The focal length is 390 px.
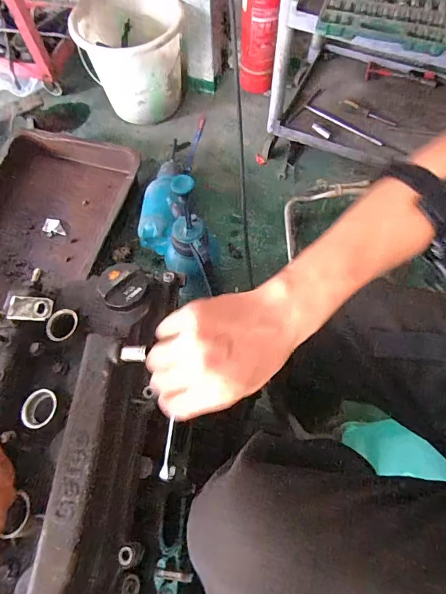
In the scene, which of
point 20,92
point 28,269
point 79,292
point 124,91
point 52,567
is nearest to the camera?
point 52,567

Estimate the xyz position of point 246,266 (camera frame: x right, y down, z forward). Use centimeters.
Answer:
(6.7, -9.0, 112.3)

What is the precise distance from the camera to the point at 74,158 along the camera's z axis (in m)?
1.241

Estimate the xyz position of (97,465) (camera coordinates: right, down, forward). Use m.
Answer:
(-0.112, 0.150, 0.353)

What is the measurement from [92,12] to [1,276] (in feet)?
2.907

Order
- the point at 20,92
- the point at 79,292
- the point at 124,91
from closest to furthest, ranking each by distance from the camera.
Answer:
the point at 79,292 → the point at 124,91 → the point at 20,92

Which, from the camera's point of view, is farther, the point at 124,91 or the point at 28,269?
the point at 124,91

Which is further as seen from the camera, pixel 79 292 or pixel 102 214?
pixel 102 214

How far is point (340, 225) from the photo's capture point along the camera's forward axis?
1.016 feet

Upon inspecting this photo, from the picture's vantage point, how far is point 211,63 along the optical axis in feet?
4.307

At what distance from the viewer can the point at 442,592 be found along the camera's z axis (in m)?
0.272

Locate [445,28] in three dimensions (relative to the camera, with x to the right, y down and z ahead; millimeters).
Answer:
(486, -587, 821)

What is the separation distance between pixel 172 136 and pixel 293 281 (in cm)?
117.8

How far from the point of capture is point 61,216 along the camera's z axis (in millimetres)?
1173

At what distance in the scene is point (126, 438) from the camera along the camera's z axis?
1.260 ft

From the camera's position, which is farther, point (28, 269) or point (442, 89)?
point (442, 89)

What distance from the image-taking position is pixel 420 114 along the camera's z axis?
131.2cm

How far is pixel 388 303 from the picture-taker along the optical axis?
49.4 centimetres

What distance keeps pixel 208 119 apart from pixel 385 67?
0.625 meters

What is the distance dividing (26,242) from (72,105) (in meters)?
0.639

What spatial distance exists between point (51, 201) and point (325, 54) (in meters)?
1.053

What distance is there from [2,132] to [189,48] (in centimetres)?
68.2

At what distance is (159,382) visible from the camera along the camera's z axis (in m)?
0.292
